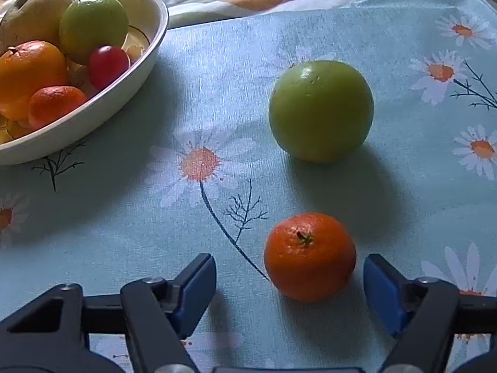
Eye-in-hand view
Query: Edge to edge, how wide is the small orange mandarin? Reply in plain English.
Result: I'd estimate 3.5 cm.
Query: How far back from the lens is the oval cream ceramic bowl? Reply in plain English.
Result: It's roughly 20.8 cm from the lens.
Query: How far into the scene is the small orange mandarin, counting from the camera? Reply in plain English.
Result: Roughly 14.0 cm from the viewpoint.
